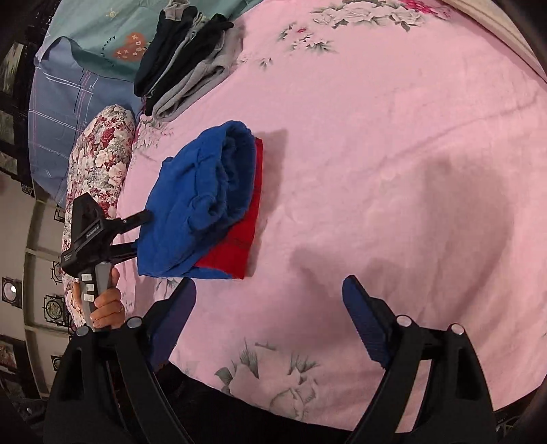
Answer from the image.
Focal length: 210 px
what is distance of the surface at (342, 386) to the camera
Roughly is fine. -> About 0.11 m.
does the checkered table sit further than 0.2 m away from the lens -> Not found.
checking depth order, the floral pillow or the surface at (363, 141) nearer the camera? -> The surface at (363, 141).
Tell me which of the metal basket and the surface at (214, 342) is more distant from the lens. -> Not in this picture.
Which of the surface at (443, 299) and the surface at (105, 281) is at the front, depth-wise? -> The surface at (443, 299).
